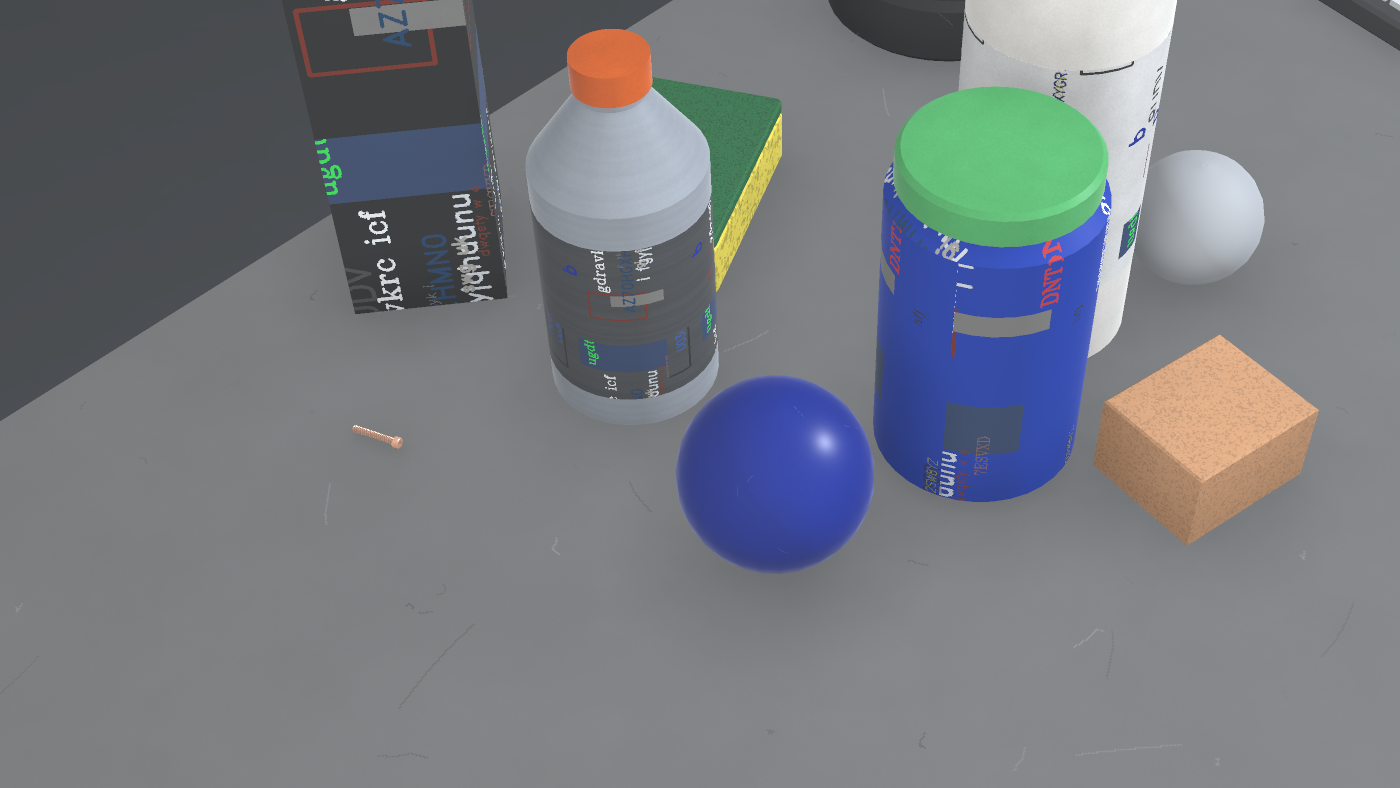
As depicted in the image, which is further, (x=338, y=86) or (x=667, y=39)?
(x=667, y=39)

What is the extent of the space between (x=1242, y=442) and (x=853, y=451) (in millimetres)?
147

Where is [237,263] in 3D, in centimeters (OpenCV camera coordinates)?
(-47.9, -13.5, 193.6)

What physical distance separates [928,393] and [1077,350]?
56mm

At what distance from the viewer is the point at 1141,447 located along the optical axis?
2.294 ft

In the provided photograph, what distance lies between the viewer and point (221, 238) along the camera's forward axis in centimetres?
196.5

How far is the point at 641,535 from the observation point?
0.717 meters

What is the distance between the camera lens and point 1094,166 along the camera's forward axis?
63.2cm

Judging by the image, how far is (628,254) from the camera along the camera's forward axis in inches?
27.21

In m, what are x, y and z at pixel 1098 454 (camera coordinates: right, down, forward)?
(0.155, 0.023, 0.726)

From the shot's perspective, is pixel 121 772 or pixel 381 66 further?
pixel 381 66

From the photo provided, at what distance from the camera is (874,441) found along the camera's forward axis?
74.7 centimetres

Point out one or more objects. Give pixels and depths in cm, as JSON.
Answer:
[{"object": "jar", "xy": [988, 290], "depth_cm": 63.6}, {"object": "bolt", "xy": [379, 436], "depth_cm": 75.4}]

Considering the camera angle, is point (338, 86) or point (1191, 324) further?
point (1191, 324)

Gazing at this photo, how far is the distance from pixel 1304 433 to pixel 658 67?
0.376 meters

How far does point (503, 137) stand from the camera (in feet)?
2.923

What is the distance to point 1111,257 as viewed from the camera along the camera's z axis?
738 mm

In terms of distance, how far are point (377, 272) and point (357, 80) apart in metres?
0.099
